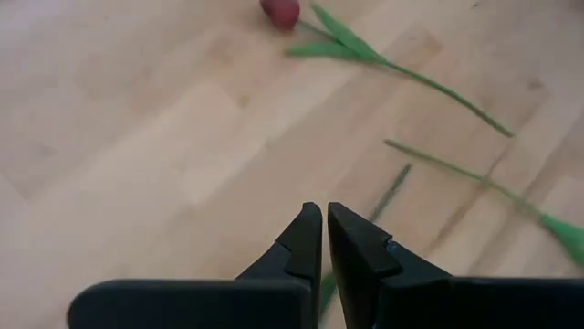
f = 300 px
- In which direction and by how much should the end effector translate sideways to align with the green leaf near (568, 233)? Measure in inches. Count right as positive.
= 12.5
- My hand camera: how far up or down to the green leaf near (568, 233) from my aim? Measure in inches. Count down as positive.
= 5.4
- Report the distance the green leaf near (568, 233) lies ahead of the fingertips along the gripper's heading. Measure in inches.
= 8.1
- I'm aiming for the stem near (527, 206): left or right from here?
= right
- What's the approach distance from the fingertips to the stem near (527, 206)? Measure in inches.
= 8.5
